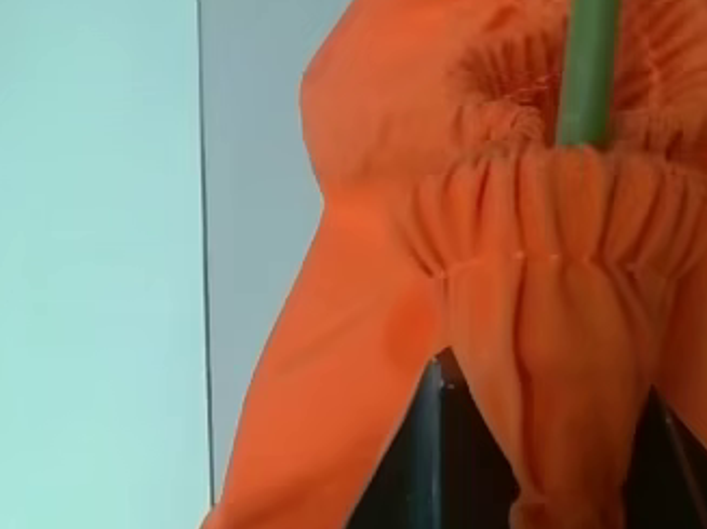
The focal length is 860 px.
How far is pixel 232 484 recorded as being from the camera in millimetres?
133

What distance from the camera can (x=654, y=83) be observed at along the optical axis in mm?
91

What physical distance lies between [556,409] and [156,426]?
275 mm

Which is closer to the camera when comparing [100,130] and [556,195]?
[556,195]

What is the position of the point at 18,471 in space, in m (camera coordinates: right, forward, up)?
(-0.136, 0.356, -0.085)

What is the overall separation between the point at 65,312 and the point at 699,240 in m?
0.34

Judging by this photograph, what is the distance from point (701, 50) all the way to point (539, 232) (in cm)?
3.9

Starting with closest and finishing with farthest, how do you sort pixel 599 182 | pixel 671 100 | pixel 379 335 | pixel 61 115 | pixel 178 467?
1. pixel 599 182
2. pixel 671 100
3. pixel 379 335
4. pixel 178 467
5. pixel 61 115

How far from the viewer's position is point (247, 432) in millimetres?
137

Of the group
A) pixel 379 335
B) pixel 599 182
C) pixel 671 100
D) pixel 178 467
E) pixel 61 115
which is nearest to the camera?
pixel 599 182

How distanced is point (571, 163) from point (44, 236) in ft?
1.19

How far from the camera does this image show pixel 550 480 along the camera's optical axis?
0.06 metres

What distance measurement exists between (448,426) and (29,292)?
35.4cm

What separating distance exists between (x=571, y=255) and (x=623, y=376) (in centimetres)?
1.0

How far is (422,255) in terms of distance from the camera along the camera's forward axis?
7.2cm

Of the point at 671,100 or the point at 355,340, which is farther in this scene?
the point at 355,340

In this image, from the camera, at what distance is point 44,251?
39.0cm

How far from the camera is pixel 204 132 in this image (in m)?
0.35

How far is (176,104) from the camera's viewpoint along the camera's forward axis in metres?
0.37

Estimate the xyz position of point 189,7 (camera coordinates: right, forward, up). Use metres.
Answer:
(-0.070, 0.384, 0.111)

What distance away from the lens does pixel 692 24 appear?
0.09 meters

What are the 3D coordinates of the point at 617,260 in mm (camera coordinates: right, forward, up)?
(21, 67, 0)

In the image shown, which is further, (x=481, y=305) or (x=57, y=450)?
(x=57, y=450)
